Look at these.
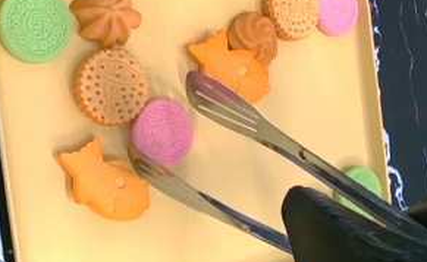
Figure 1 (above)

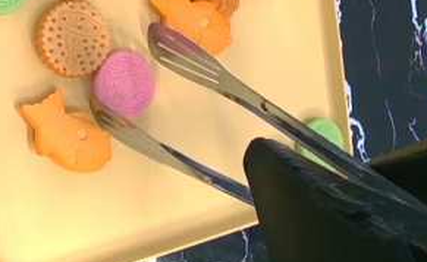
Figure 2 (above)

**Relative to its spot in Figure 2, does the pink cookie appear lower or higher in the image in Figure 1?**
lower

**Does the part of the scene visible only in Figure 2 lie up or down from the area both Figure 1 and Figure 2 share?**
down

